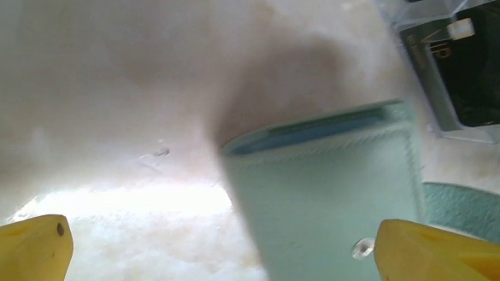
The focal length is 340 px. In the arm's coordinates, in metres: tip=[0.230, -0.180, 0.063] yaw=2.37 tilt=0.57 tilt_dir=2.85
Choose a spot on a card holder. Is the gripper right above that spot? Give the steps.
Card holder: pixel (328, 211)
Spot straight below the gripper: (162, 174)
Gap right in the picture ≈ 0.055 m
Gap up in the picture ≈ -0.013 m
Picture right, in the arm's axes = (cos(yaw), sin(yaw)) = (cos(2.37), sin(2.37)) = (-0.717, 0.697)
Picture up, in the arm's axes = (-sin(yaw), cos(yaw)) = (-0.697, -0.717)
Move = gap right · picture right + gap up · picture up = 0.055 · (-0.717, 0.697) + (-0.013) · (-0.697, -0.717) = (-0.030, 0.048) m
Goal = tip + move = (0.230, -0.180) + (-0.030, 0.048) = (0.200, -0.132) m
Length of the move = √((-0.030)² + 0.048²) = 0.057 m
Lined up (within 0.02 m)? 0.057 ≥ 0.02, so no
